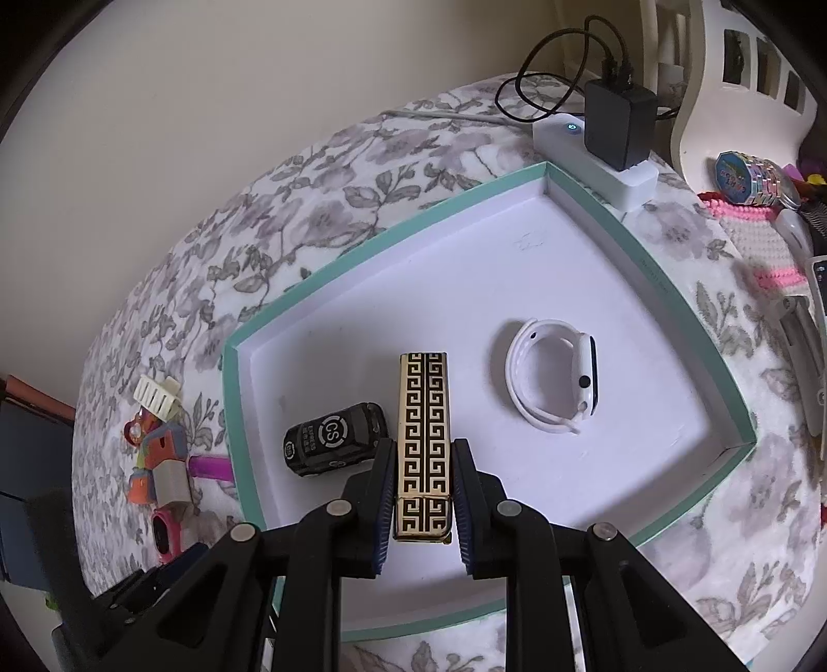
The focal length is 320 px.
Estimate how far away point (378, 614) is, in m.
0.150
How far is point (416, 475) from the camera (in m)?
0.111
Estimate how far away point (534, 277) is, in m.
0.191
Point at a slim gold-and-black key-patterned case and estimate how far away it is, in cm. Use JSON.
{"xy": [423, 442], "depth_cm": 11.9}
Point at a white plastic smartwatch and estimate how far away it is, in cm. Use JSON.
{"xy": [535, 330], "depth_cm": 16.2}
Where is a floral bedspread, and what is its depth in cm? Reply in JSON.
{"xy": [262, 248], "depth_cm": 30.3}
